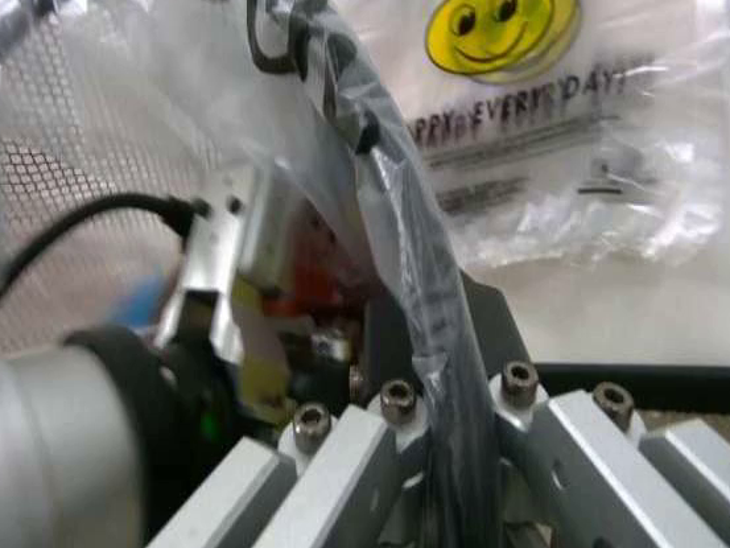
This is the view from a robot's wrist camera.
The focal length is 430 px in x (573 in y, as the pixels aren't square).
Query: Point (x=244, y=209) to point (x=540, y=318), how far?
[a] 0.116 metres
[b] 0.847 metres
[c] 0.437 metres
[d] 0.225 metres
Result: c
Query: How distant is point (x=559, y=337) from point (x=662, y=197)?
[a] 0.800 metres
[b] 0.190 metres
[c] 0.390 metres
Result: b
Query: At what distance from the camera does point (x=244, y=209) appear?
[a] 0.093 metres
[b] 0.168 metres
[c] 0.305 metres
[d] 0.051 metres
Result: b
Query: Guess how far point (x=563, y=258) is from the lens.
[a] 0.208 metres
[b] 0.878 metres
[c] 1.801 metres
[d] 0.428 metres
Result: d
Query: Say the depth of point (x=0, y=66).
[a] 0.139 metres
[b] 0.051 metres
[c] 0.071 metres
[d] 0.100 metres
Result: a
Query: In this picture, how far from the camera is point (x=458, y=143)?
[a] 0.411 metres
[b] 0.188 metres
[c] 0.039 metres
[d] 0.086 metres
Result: a
